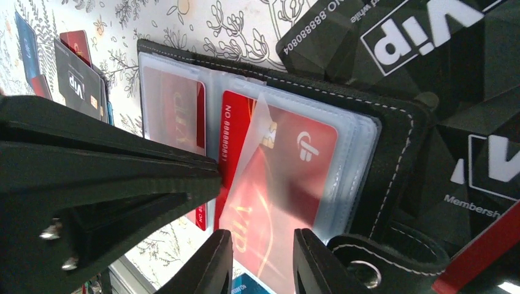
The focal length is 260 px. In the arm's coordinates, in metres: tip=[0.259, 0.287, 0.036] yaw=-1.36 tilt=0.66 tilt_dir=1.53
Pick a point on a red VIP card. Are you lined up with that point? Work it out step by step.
Red VIP card: at (271, 205)
Spot straight below the gripper: (290, 223)
Gap right in the picture ≈ -0.009 m
Gap up in the picture ≈ 0.006 m
Picture right, in the arm's axes = (cos(yaw), sin(yaw)) = (cos(-1.36), sin(-1.36)) = (0.209, -0.978)
Picture up, in the arm's axes = (-sin(yaw), cos(yaw)) = (0.978, 0.209)
Move = gap right · picture right + gap up · picture up = -0.009 · (0.209, -0.978) + 0.006 · (0.978, 0.209) = (0.004, 0.010) m
Goal = tip + move = (0.259, 0.287) + (0.004, 0.010) = (0.263, 0.297) m
Length of the move = √(0.004² + 0.010²) = 0.011 m
Lined up (within 0.02 m)? 0.011 < 0.02, so yes
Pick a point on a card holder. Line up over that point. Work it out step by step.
Card holder: at (403, 116)
Spot straight below the gripper: (290, 223)
Gap right in the picture ≈ 0.035 m
Gap up in the picture ≈ 0.047 m
Picture right, in the arm's axes = (cos(yaw), sin(yaw)) = (cos(-1.36), sin(-1.36)) = (0.209, -0.978)
Picture up, in the arm's axes = (-sin(yaw), cos(yaw)) = (0.978, 0.209)
Move = gap right · picture right + gap up · picture up = 0.035 · (0.209, -0.978) + 0.047 · (0.978, 0.209) = (0.053, -0.024) m
Goal = tip + move = (0.259, 0.287) + (0.053, -0.024) = (0.312, 0.263) m
Length of the move = √(0.053² + (-0.024)²) = 0.058 m
Lined up to begin with (within 0.02 m)? 0.058 ≥ 0.02, so no
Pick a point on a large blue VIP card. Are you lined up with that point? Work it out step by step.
Large blue VIP card: at (26, 32)
Spot straight below the gripper: (290, 223)
Gap right in the picture ≈ -0.340 m
Gap up in the picture ≈ 0.107 m
Picture right, in the arm's axes = (cos(yaw), sin(yaw)) = (cos(-1.36), sin(-1.36)) = (0.209, -0.978)
Picture up, in the arm's axes = (-sin(yaw), cos(yaw)) = (0.978, 0.209)
Move = gap right · picture right + gap up · picture up = -0.340 · (0.209, -0.978) + 0.107 · (0.978, 0.209) = (0.034, 0.355) m
Goal = tip + move = (0.259, 0.287) + (0.034, 0.355) = (0.293, 0.642) m
Length of the move = √(0.034² + 0.355²) = 0.357 m
Lined up (within 0.02 m)? 0.357 ≥ 0.02, so no
